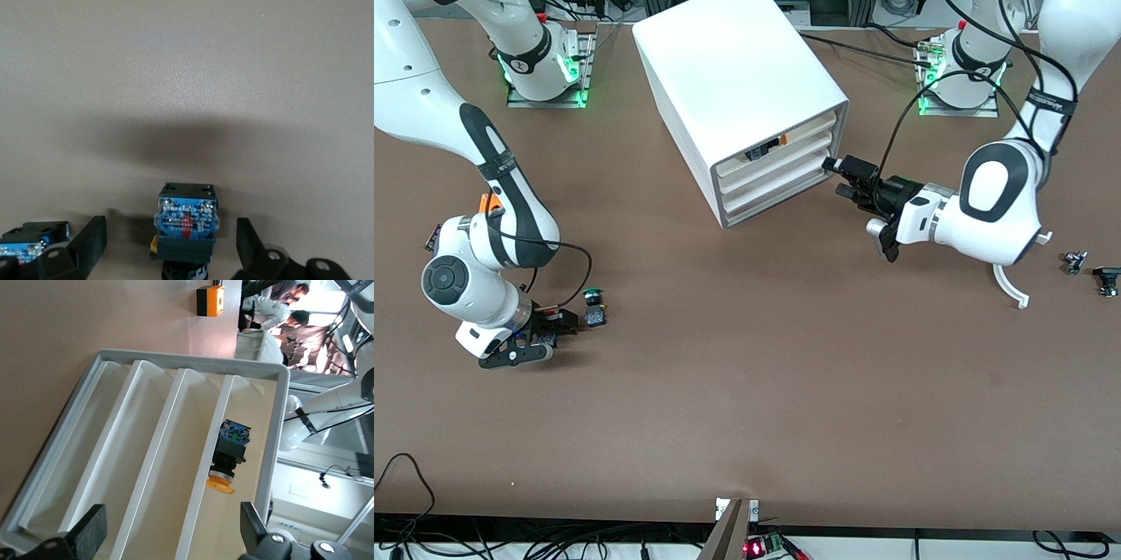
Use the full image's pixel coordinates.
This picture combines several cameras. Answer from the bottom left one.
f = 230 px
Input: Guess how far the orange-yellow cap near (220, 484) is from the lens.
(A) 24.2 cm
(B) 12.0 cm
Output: A
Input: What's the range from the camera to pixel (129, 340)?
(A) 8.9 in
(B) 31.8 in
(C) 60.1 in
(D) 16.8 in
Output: D
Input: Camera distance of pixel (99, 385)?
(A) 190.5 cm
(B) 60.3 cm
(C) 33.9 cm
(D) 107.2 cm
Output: C
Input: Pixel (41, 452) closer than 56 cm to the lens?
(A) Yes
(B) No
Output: A
